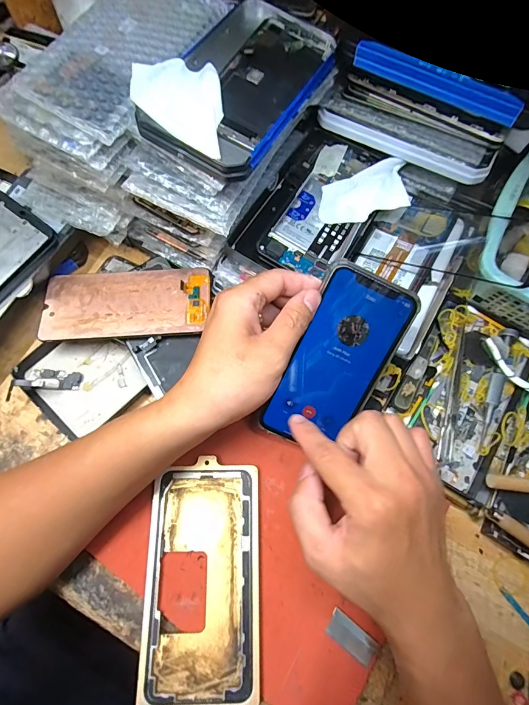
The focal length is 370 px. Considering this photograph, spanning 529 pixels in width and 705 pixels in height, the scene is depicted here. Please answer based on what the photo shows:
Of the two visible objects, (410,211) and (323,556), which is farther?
(410,211)

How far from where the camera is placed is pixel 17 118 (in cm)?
26.6

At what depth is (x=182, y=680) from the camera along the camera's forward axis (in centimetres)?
24.9

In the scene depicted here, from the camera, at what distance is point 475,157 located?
330mm

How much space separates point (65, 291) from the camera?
13.44 inches

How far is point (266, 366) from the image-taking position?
242mm

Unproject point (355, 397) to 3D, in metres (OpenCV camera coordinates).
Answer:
(0.073, 0.036, 0.294)

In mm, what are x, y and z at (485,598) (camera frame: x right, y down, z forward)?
(171, 191, 279)

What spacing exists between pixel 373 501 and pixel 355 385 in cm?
10.2

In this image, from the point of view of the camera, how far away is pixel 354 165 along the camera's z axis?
1.209 feet

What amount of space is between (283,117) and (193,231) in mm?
110

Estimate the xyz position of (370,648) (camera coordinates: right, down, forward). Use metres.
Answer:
(0.077, 0.216, 0.261)

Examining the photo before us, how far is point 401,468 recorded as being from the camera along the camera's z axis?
0.227 metres

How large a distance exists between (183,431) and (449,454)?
0.229 metres

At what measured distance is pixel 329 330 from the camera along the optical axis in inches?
11.13

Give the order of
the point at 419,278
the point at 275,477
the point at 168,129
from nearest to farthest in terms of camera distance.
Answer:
the point at 168,129 → the point at 275,477 → the point at 419,278

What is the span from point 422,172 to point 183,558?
412 millimetres

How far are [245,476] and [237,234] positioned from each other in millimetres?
215

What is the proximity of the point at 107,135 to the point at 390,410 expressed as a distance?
31.2cm

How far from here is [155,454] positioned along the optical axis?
0.242 m

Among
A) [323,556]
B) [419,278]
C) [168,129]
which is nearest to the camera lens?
[323,556]

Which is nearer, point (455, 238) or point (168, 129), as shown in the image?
point (168, 129)

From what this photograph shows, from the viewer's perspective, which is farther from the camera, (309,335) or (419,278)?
(419,278)
